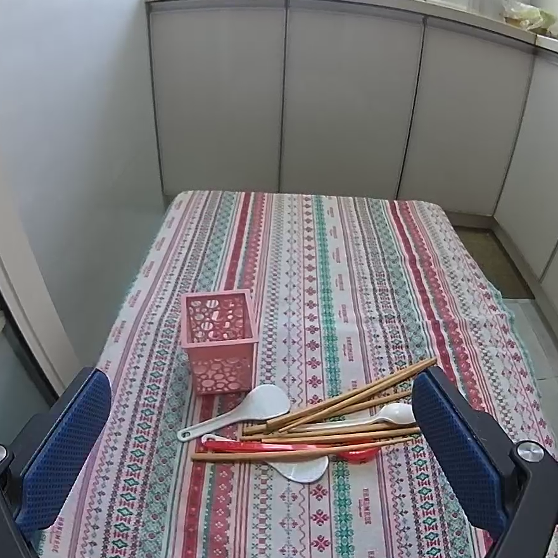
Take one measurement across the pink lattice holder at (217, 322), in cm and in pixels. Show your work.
Real span ≈ 11.8 cm
Edges: (215, 292), (223, 392)
Span in the image = sqrt((223 - 215)^2 + (392 - 292)^2) = 100 px
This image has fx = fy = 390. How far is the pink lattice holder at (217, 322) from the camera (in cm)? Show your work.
Distance = focal length * real span / span in the image = 390 * 11.8 / 100 = 46.0 cm
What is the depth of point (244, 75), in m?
1.045
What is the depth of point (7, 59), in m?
0.419
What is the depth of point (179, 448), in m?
0.380
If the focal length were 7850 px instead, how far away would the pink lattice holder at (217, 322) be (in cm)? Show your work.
Distance = focal length * real span / span in the image = 7850 * 11.8 / 100 = 926.3 cm
